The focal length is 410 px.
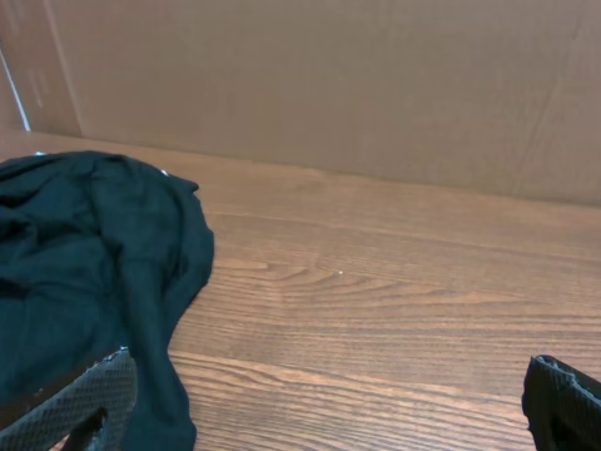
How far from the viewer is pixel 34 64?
597 millimetres

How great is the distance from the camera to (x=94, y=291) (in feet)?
1.054

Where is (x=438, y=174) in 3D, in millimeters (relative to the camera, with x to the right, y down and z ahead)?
(205, -75, 588)

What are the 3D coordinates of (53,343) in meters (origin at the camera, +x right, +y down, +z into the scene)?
(-0.167, 0.080, 0.287)

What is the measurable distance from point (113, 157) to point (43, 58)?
0.683 ft

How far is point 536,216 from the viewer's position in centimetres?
52.9

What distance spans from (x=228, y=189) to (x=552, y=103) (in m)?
0.438

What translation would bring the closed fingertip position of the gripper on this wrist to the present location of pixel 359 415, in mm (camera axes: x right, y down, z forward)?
(33, 91, 169)

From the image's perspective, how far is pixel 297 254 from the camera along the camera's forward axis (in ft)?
1.367

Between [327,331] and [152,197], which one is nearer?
[327,331]

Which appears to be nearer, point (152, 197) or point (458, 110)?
point (152, 197)

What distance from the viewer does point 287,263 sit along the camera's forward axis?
403 millimetres

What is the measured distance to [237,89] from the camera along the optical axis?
0.564 m

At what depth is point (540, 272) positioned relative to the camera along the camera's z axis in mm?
416

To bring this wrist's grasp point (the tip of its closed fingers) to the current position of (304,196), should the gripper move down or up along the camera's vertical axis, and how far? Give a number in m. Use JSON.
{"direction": "up", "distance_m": 0.072}

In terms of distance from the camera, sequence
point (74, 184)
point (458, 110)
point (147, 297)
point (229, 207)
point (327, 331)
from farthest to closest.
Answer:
point (458, 110) → point (229, 207) → point (74, 184) → point (327, 331) → point (147, 297)

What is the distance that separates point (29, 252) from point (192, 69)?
12.76 inches

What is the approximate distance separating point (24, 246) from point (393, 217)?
0.374 m

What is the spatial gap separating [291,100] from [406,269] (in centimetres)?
29.1

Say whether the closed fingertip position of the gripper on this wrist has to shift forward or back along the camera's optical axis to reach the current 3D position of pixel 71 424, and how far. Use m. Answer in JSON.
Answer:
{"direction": "back", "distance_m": 0.018}

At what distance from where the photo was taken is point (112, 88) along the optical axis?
0.594 metres

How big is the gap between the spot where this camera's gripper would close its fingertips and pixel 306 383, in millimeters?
203

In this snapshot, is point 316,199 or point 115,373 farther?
point 316,199

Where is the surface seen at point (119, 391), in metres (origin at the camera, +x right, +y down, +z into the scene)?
(-0.039, 0.036, 0.092)

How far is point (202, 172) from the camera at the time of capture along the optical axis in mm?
572

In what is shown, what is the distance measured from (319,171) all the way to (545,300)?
347mm

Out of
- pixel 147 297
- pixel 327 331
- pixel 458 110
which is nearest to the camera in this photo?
pixel 147 297
